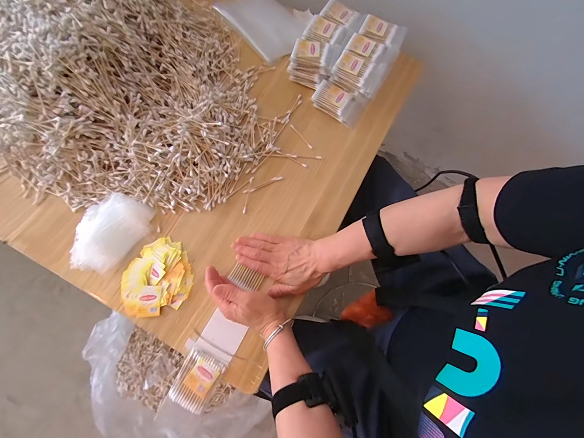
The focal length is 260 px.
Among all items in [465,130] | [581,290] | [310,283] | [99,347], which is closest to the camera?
[581,290]

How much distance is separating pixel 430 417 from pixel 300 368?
0.154 metres

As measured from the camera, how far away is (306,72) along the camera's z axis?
511 mm

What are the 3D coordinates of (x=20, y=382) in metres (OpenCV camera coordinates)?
(-0.911, 0.548, 0.854)

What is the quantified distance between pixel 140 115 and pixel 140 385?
0.746 meters

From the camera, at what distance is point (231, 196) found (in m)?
0.480

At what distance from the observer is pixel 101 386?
57.4 cm

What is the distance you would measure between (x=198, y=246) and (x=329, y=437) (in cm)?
33.2

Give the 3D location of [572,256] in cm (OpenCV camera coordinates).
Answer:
(20.8, 2.8, 19.0)

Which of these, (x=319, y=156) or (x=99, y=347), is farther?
(x=99, y=347)

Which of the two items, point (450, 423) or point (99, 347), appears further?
point (99, 347)

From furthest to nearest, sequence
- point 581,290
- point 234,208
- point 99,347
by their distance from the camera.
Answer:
point 99,347, point 234,208, point 581,290

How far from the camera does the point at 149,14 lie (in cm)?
48.5

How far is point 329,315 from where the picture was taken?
88.3 centimetres

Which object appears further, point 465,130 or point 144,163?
point 465,130

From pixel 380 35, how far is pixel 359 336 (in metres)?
0.548

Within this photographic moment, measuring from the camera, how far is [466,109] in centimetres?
64.0

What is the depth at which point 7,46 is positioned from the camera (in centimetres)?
41.1

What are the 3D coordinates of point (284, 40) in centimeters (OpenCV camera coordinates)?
(-1.6, -38.1, 54.4)

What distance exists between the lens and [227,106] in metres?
0.505

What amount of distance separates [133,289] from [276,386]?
28.3 cm

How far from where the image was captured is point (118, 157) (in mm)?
449

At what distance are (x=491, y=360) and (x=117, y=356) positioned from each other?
28.76 inches
